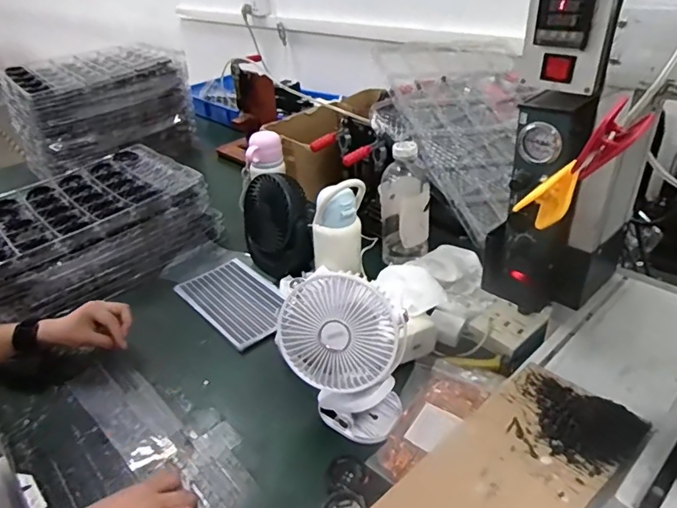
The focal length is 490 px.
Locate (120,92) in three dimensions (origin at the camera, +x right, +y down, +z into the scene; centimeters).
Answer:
(-59.1, -43.8, 129.8)

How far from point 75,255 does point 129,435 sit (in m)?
0.366

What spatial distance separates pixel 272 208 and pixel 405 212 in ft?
0.782

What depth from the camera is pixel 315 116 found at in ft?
4.161

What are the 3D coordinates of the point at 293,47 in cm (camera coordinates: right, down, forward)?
(-15.4, -69.3, 163.8)

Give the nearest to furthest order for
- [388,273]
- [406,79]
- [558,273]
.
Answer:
[558,273] → [388,273] → [406,79]

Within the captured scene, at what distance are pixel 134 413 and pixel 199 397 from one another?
9.1 cm

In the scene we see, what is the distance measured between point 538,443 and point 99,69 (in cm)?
141.5

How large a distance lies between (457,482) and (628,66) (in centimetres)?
39.4

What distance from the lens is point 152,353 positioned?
2.519ft

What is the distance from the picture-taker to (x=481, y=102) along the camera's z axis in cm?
91.6

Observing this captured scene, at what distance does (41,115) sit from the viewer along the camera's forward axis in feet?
3.891

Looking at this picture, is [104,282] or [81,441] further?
[104,282]

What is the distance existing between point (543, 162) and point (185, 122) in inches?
45.62

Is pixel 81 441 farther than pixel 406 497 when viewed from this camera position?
Yes

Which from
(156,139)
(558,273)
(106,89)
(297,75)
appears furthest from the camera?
(297,75)

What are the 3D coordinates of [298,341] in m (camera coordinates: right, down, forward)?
(-0.051, 0.110, 0.611)

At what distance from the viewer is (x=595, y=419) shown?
1.493 ft

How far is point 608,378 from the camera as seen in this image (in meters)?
0.521

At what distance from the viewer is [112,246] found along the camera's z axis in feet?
2.909

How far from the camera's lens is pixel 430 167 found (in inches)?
30.99

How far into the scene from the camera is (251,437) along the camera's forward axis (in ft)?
2.099

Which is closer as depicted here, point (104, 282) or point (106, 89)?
point (104, 282)
